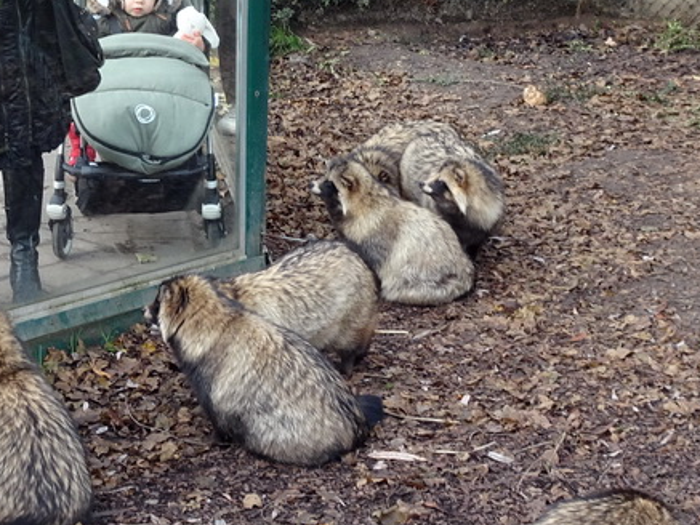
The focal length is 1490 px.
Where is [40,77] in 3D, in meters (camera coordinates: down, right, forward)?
(-0.78, -1.30, 6.16)

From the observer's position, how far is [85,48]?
6.33 m

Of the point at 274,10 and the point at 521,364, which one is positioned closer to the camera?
the point at 521,364

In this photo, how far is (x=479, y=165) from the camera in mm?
7835

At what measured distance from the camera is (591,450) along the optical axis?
6.07 m

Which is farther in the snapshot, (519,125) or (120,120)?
(519,125)

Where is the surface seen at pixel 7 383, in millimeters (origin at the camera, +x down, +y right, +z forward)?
(424, -1203, 5209)

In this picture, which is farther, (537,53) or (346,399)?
(537,53)

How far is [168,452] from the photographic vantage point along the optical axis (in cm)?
586

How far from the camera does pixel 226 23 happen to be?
22.6 feet

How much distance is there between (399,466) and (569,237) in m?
2.81

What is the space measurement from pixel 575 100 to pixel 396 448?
580 cm

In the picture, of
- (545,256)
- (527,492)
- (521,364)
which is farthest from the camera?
(545,256)

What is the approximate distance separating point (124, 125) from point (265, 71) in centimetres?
88

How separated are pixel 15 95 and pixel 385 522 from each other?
7.58 ft

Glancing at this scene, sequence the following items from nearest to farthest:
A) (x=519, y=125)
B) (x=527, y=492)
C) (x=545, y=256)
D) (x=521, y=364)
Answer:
(x=527, y=492) < (x=521, y=364) < (x=545, y=256) < (x=519, y=125)

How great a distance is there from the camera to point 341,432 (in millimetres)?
5816

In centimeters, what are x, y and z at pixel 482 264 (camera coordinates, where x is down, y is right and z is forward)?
(1, 69, 789)

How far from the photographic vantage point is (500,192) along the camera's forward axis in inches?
309

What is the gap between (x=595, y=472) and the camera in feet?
19.3

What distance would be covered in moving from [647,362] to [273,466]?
6.44 feet

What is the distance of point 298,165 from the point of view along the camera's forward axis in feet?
30.4

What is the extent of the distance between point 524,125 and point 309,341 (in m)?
4.62
